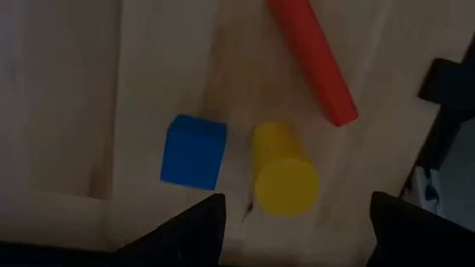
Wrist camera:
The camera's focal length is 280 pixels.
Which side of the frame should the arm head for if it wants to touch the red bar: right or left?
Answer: right
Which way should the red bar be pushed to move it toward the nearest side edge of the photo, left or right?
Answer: right
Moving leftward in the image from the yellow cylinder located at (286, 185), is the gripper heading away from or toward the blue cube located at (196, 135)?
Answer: toward
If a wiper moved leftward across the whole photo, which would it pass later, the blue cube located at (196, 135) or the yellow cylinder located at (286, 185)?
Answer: the blue cube
